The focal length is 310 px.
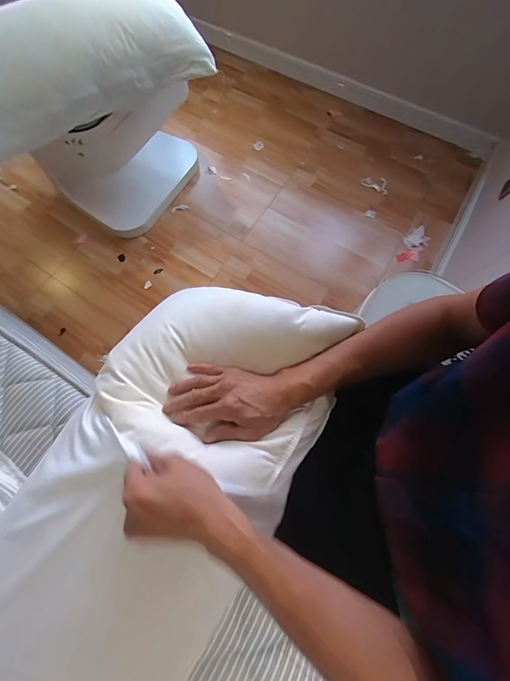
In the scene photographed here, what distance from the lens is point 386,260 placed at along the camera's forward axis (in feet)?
4.570

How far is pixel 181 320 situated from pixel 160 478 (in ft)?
0.795

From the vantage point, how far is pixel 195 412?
0.419m

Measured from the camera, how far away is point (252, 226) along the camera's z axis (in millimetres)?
1401

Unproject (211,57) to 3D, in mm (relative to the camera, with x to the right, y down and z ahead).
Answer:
(-131, -844, 804)

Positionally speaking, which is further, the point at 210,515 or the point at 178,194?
the point at 178,194

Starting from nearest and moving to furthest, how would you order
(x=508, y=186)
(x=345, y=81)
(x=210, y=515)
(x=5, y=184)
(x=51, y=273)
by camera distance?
(x=210, y=515) < (x=508, y=186) < (x=51, y=273) < (x=5, y=184) < (x=345, y=81)

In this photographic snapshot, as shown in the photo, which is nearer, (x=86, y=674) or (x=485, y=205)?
(x=86, y=674)

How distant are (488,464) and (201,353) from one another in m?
0.347

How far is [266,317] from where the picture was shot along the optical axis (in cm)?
46.0

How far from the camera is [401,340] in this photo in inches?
16.19

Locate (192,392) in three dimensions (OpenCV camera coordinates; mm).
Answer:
(-90, 69, 436)

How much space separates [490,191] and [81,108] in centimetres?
144.7

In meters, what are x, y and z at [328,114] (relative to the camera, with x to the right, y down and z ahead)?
(0.434, -1.356, 1.701)

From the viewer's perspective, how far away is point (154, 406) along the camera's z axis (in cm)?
44.5

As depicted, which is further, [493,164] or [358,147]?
[358,147]

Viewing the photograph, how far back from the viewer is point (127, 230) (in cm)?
133.9

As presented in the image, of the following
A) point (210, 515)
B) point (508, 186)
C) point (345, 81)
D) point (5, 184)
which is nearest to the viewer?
point (210, 515)

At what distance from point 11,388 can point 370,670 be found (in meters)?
0.746

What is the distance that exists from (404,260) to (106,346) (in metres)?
1.357

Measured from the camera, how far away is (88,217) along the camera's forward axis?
1.330m

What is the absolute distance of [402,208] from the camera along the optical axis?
4.889 ft

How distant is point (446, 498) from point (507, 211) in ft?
4.029
